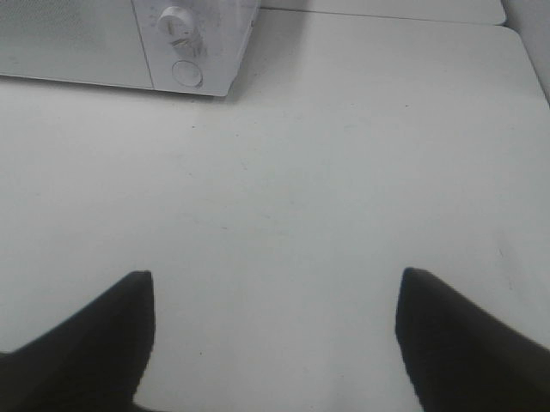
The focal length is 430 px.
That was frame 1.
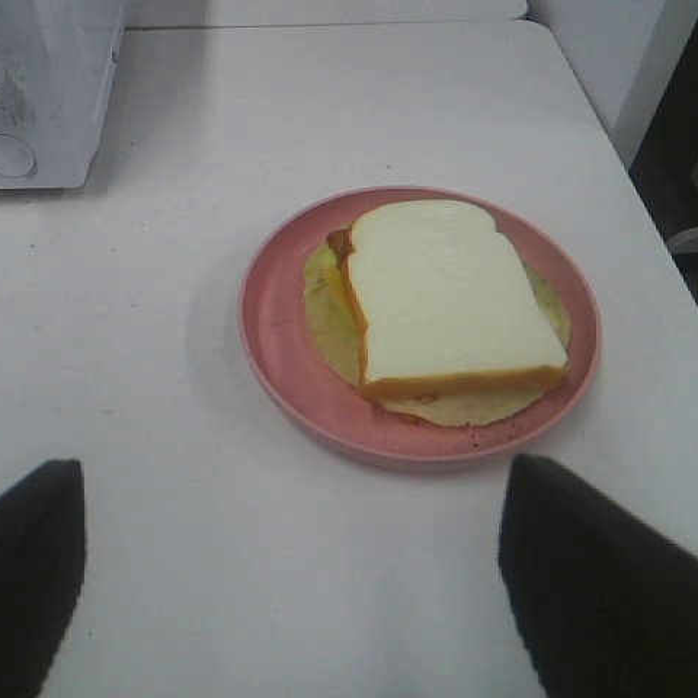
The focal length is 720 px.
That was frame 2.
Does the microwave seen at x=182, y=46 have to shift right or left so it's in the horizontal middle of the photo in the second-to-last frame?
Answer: right
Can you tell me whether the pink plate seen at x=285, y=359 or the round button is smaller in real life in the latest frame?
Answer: the round button
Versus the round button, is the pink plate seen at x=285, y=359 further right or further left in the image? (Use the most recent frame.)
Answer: right
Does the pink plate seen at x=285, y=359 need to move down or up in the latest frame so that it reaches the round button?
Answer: up
